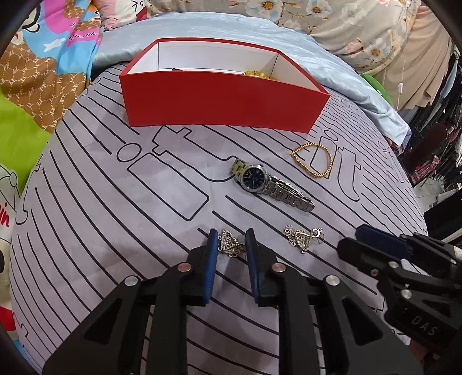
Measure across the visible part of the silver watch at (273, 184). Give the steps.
Actual size ≈ 7.1 cm
Edge pixels: (230, 170), (303, 195)
Size in pixels = √((303 - 230)² + (195 - 170)²) = 77 px
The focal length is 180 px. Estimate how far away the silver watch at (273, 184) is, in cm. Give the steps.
Distance from the camera = focal length · actual size / size in pixels = 180 · 7.1 / 77 = 16.6 cm
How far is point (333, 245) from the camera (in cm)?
14.3
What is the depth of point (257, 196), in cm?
15.6
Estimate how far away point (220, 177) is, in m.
0.16
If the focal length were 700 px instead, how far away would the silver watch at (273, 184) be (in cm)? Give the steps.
Distance from the camera = focal length · actual size / size in pixels = 700 · 7.1 / 77 = 64.5 cm
